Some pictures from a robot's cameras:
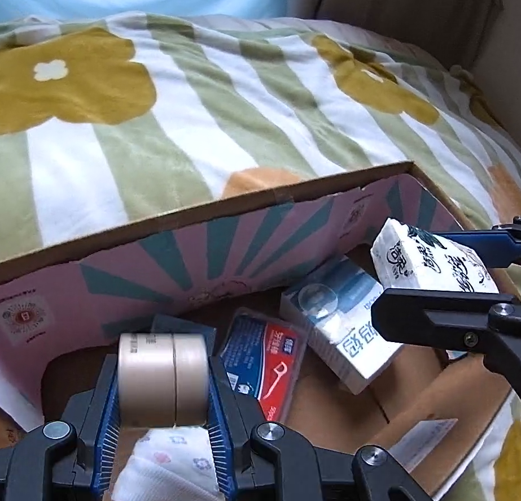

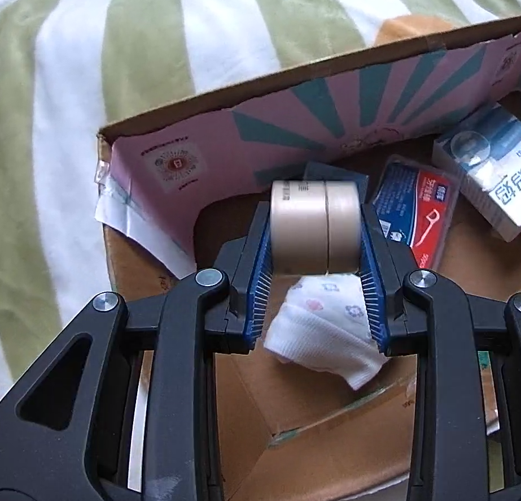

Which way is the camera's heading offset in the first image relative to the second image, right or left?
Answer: right
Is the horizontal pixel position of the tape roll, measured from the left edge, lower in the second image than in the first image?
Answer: no
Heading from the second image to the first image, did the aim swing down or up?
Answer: up
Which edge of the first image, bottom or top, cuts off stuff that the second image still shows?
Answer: bottom
